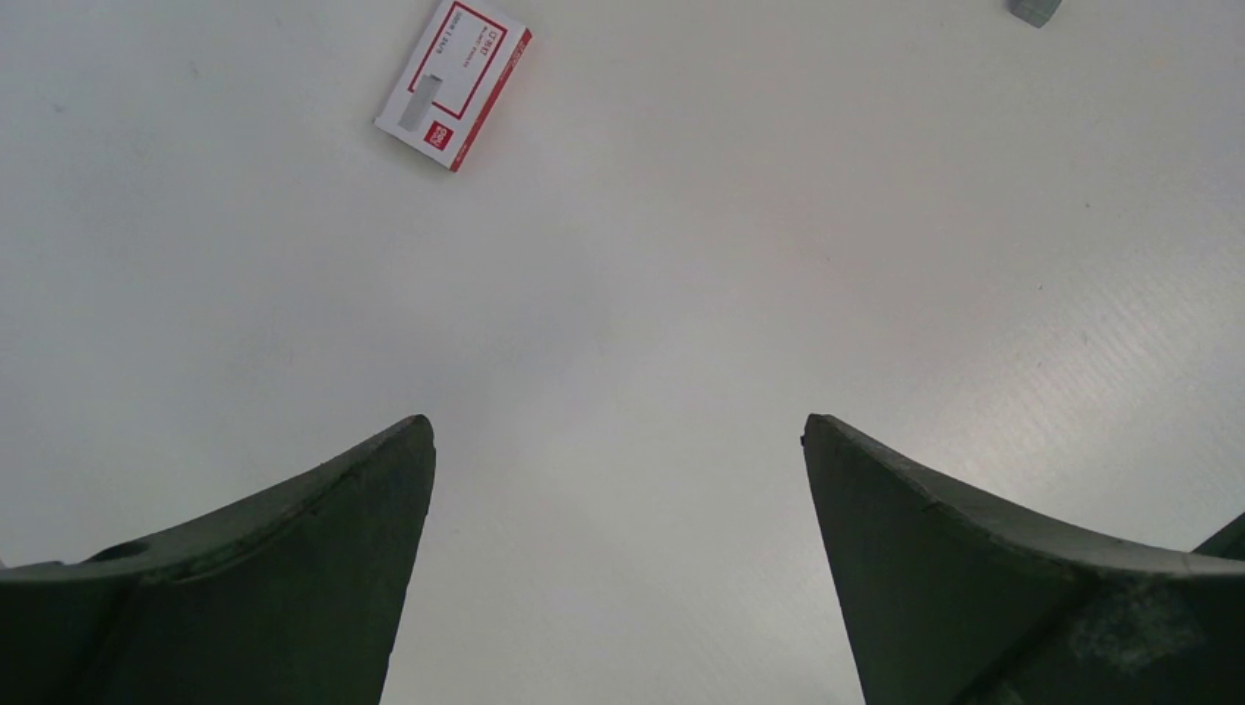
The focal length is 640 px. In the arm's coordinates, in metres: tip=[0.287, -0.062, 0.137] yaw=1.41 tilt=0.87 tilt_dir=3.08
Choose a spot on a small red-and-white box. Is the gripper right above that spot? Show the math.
Small red-and-white box: pixel (473, 43)
Going straight down, the gripper lands at: (657, 393)
Gap right in the picture: about -0.077 m
Gap up in the picture: about 0.151 m
Picture right, in the arm's axes = (cos(yaw), sin(yaw)) = (cos(1.41), sin(1.41)) = (0.160, 0.987)
Picture up, in the arm's axes = (-sin(yaw), cos(yaw)) = (-0.987, 0.160)
Move = gap right * picture right + gap up * picture up = -0.077 * (0.160, 0.987) + 0.151 * (-0.987, 0.160) = (-0.161, -0.052) m
Goal = tip + move = (0.287, -0.062) + (-0.161, -0.052) = (0.126, -0.114) m
Distance to move = sqrt((-0.161)^2 + (-0.052)^2) = 0.169 m
Lined up (within 0.02 m)? 0.169 >= 0.02, so no
